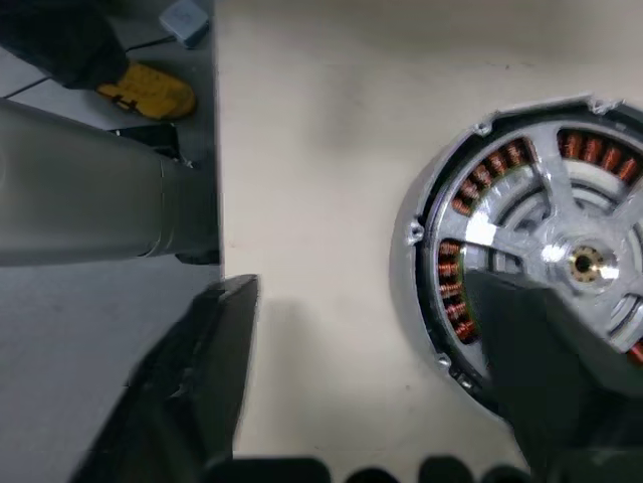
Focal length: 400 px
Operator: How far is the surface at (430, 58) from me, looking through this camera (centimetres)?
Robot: approx. 12.9 cm
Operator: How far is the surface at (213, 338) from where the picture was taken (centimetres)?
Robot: approx. 7.0 cm
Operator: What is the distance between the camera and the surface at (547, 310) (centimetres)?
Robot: approx. 7.4 cm
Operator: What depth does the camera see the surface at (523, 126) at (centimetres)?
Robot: approx. 11.1 cm
